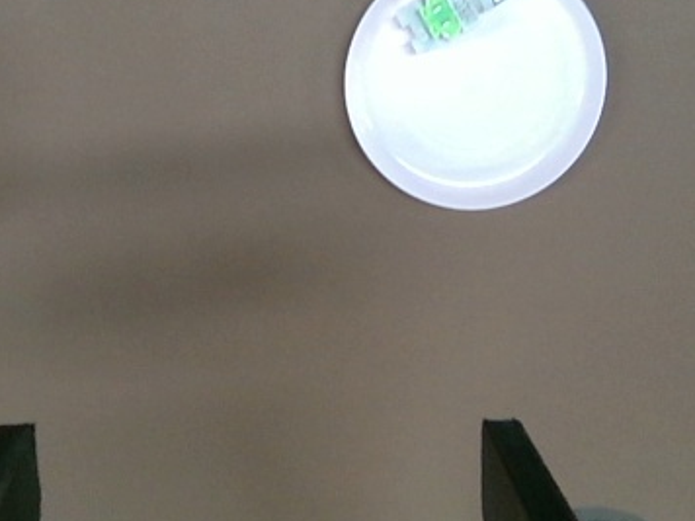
<question>Is moving up or moving down in the wrist cam view what aims the gripper at the small bottle at (446, 12)?</question>
<answer>Up</answer>
<question>How far to go forward till I'm level with the small bottle at (446, 12)? Roughly is fine.</question>
<answer>Approx. 37 cm</answer>
<question>On which side, left or right, of the fingers is the small bottle at (446, 12)?</question>
<answer>Right</answer>
